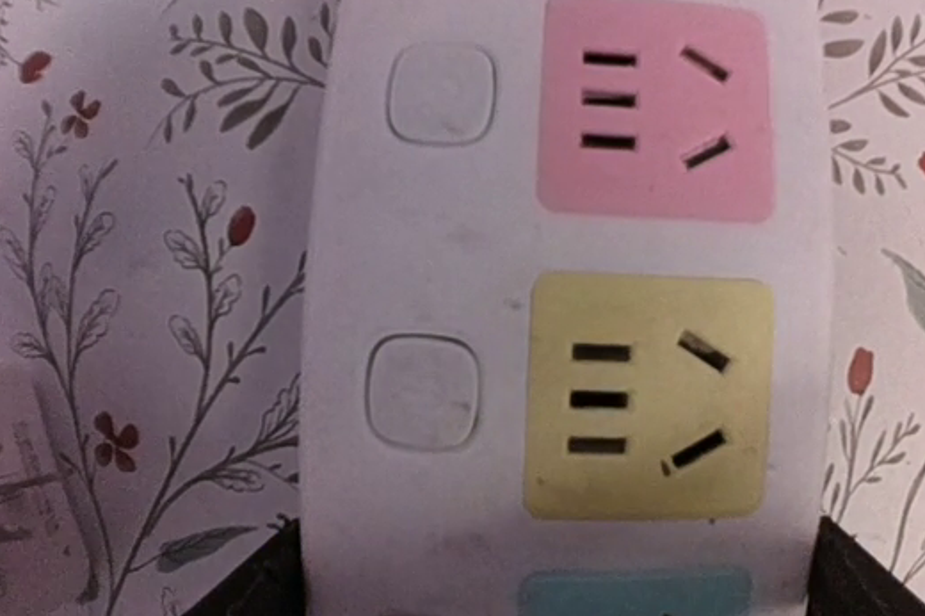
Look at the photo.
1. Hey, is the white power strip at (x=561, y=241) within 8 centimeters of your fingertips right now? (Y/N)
Y
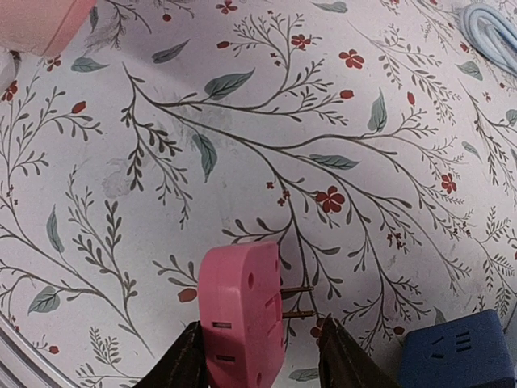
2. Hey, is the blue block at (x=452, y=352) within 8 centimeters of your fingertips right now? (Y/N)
N
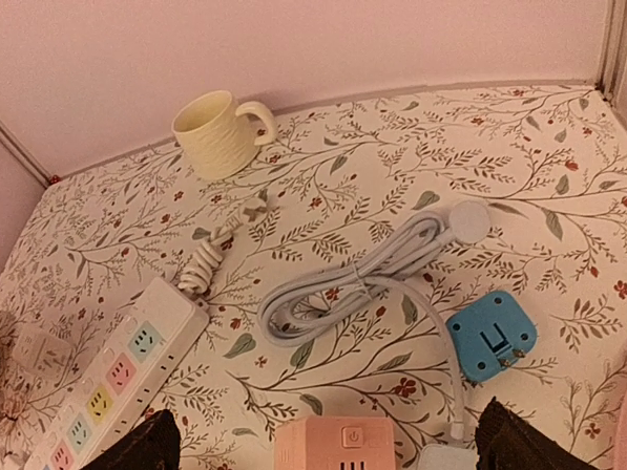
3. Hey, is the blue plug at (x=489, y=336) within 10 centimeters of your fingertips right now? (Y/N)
N
